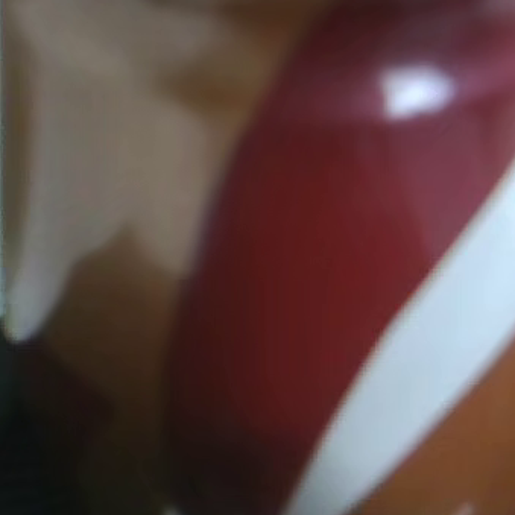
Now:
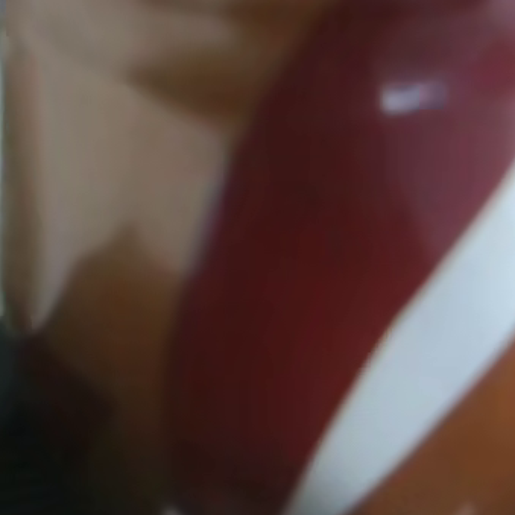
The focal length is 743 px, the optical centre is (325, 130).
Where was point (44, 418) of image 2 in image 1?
on the gripper
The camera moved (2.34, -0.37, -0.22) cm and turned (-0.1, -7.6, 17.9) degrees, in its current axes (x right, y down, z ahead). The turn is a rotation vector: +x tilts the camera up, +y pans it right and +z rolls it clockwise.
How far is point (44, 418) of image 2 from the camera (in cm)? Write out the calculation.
Same point in image 1: it moves with the camera, so can't triangulate
Estimated depth: about 7.2 cm
